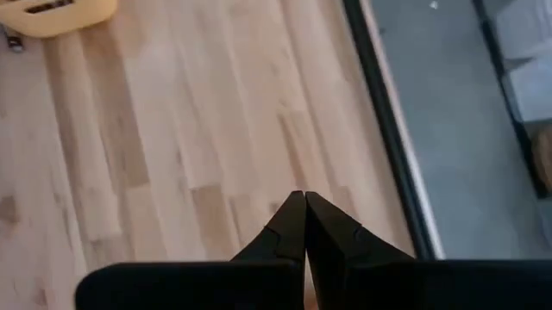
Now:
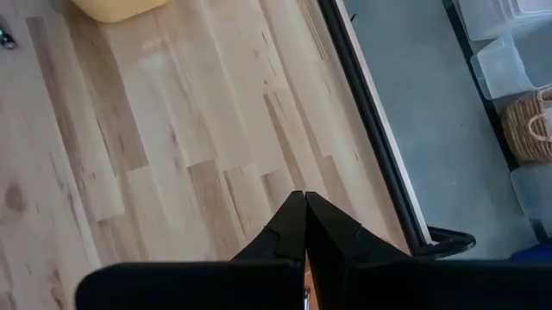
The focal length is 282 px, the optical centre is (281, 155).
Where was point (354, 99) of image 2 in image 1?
[378, 126]
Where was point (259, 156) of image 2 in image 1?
[269, 182]
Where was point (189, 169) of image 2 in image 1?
[192, 191]
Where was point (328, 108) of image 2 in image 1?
[348, 135]
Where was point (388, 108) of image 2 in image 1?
[410, 125]
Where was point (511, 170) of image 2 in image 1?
[538, 200]
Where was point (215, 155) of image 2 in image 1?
[221, 178]
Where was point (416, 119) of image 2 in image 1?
[439, 137]
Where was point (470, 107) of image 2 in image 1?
[498, 129]
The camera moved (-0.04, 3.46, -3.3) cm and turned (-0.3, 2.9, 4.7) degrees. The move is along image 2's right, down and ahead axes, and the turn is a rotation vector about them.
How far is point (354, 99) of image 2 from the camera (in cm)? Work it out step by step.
Match in image 1: (378, 126)
Lens distortion: small
Corrected for the turn = (378, 126) rotated by (0.3, -2.9, -4.7) degrees = (360, 118)
Shift in y = 118 - 99 = 19 px
Pixels from centre = 118 - 155 = -37 px
Depth = (focal length * move down - pixels from centre * move ahead) / shift = (282 * 3.46 - (-37) * (-3.3)) / 19 = (975.72 - 122.1) / 19 = 853.62 / 19 = 44.9 cm
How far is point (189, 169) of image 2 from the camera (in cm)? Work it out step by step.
Match in image 1: (192, 191)
Lens distortion: small
Corrected for the turn = (192, 191) rotated by (0.3, -2.9, -4.7) degrees = (179, 198)
Shift in y = 198 - 169 = 29 px
Pixels from centre = 198 - 155 = 43 px
Depth = (focal length * move down - pixels from centre * move ahead) / shift = (282 * 3.46 - 43 * (-3.3)) / 29 = (975.72 - (-141.9)) / 29 = 1117.62 / 29 = 38.5 cm
